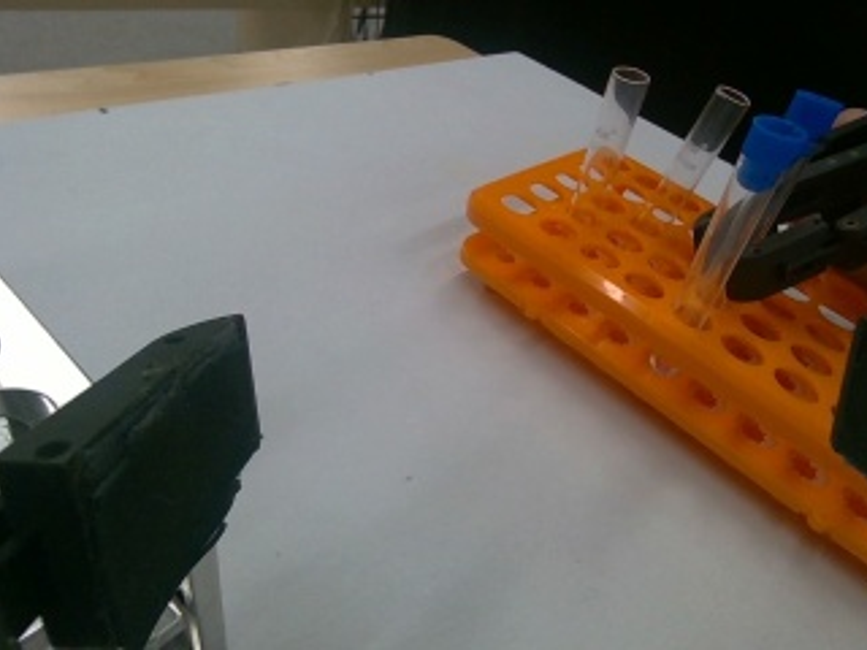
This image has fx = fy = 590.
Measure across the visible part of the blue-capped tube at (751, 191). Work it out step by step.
Real size: about 7.8 cm
Endpoints: (687, 320), (788, 119)
Size in the image = sqrt((788 - 687)^2 + (320 - 119)^2) = 225 px
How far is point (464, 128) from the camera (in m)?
0.43
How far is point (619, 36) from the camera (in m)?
1.16
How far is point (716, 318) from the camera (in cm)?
23.6
